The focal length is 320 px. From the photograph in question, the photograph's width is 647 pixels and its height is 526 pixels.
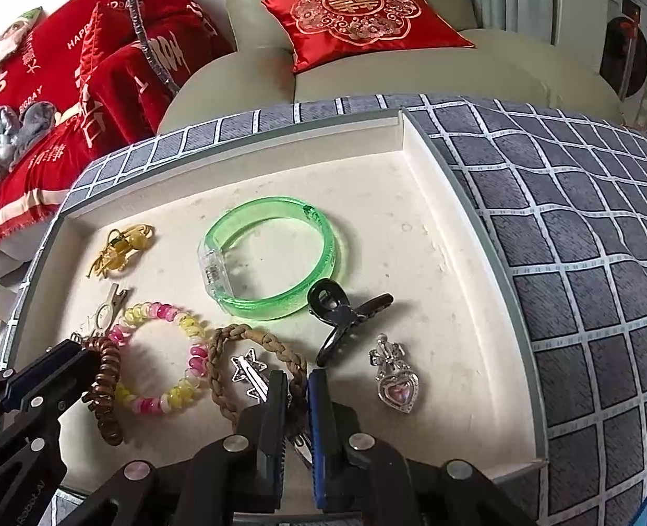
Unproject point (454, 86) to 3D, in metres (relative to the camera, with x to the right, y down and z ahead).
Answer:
(0.226, -0.303, 0.454)

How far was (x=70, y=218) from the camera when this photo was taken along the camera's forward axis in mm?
214

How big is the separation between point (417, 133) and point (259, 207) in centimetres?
10.6

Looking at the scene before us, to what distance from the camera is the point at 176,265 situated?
18.6cm

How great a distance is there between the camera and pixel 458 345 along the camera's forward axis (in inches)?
5.32

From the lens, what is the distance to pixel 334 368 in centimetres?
13.6

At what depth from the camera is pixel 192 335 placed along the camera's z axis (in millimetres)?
152

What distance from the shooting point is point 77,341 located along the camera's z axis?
0.509 feet

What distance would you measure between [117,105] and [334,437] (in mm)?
798

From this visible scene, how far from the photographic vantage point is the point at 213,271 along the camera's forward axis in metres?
0.160

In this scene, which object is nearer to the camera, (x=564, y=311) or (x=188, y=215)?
(x=564, y=311)

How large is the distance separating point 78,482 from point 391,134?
0.298 metres

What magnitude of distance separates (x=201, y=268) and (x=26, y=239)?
1221 millimetres

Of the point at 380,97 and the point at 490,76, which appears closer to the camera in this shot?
the point at 380,97

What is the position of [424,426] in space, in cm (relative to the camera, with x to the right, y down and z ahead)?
(4.4, 6.7, 11.7)

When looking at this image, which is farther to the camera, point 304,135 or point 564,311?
point 304,135

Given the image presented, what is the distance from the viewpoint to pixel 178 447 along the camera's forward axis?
0.122 meters

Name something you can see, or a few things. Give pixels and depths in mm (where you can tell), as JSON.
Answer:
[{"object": "checked cloth", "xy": [616, 258]}, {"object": "knotted cord", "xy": [120, 252]}, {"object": "draped sofa", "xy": [66, 66]}, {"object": "shallow tray", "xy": [470, 237], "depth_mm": 140}, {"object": "coil tie", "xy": [107, 388]}, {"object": "bangle", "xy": [272, 258]}]
